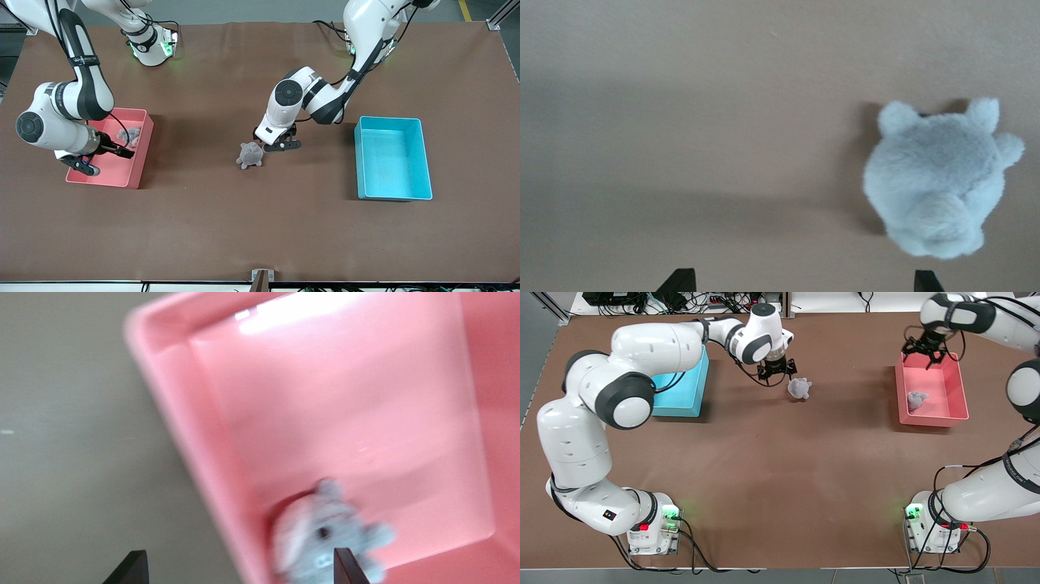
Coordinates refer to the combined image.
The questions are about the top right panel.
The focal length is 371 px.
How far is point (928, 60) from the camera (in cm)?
25.6
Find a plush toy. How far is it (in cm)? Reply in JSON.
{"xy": [940, 185], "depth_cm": 19.4}
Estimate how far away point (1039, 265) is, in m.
0.293
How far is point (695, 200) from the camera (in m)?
0.262
